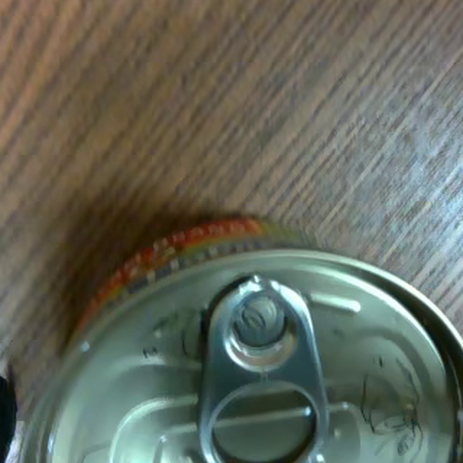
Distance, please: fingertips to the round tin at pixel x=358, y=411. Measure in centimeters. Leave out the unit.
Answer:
2.6
